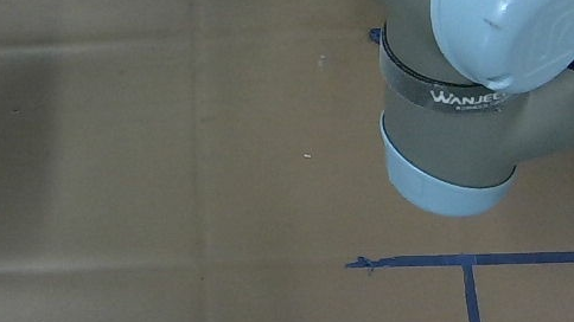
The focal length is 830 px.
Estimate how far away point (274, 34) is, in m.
0.880
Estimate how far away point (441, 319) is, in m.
0.752
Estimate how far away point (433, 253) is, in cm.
78.0
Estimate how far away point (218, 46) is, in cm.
87.9
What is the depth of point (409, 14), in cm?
39.9
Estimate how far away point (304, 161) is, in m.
0.825
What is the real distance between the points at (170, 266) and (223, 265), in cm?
5.1
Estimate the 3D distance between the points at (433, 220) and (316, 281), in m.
0.129
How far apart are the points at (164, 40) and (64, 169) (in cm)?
17.4
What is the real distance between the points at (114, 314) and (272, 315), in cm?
14.7
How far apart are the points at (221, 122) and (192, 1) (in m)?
0.143
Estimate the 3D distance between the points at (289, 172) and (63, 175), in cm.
22.6
